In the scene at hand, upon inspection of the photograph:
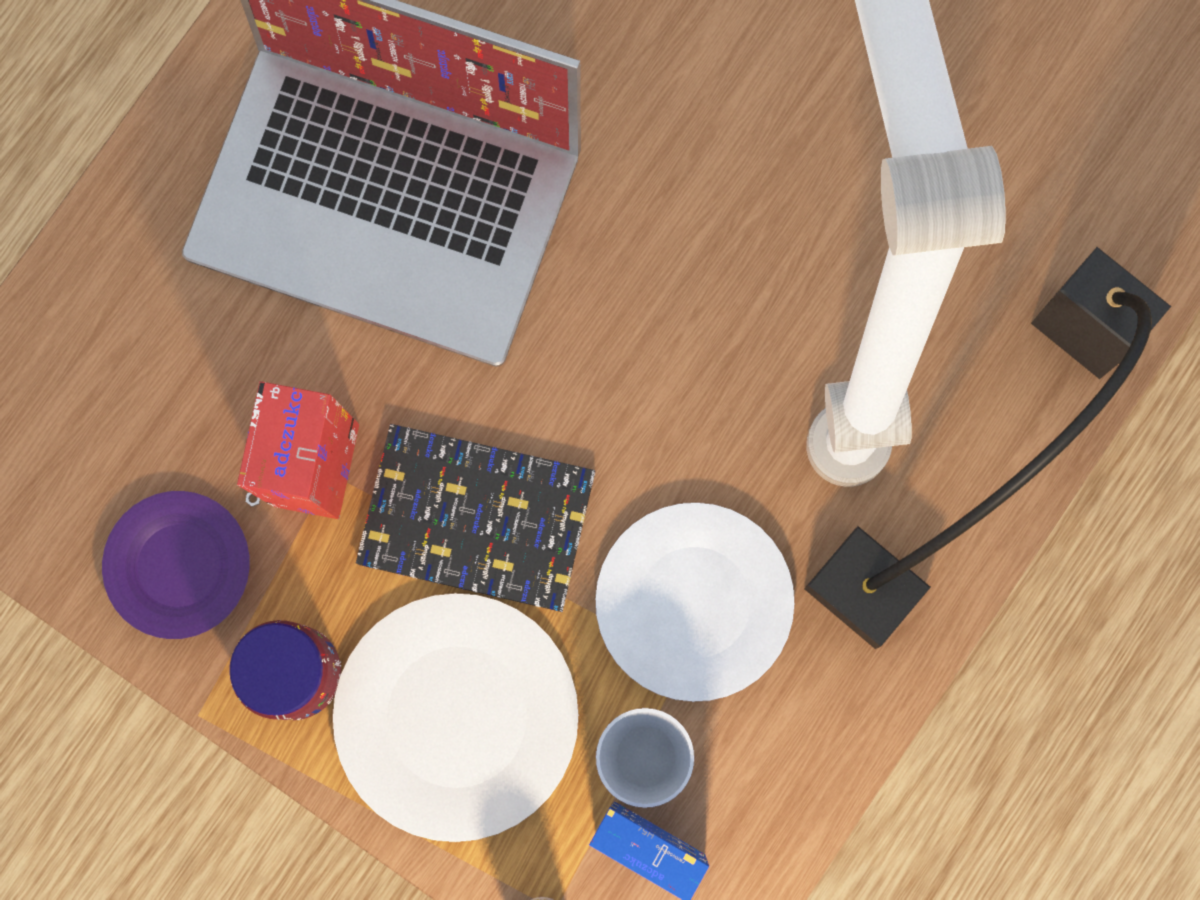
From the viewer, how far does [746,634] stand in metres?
1.923

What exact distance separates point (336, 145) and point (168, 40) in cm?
83.7

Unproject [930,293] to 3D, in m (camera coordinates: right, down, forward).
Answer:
(0.218, -0.103, 1.354)

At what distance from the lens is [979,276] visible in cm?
197.1

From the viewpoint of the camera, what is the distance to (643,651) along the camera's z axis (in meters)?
1.920

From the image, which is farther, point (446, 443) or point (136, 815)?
point (136, 815)

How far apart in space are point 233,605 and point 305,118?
0.478 metres

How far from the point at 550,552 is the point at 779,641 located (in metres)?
0.230

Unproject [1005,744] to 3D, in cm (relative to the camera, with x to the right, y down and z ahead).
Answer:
(50.8, 36.9, 256.5)

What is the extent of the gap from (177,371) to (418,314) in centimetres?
24.1

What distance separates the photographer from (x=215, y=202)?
1.992 metres

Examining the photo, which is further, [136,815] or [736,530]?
[136,815]

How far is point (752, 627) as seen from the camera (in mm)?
1923

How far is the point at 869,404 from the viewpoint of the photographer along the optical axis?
164.3 centimetres

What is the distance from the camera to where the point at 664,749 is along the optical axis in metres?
1.913

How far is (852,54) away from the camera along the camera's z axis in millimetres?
2005

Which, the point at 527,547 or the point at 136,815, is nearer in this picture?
the point at 527,547
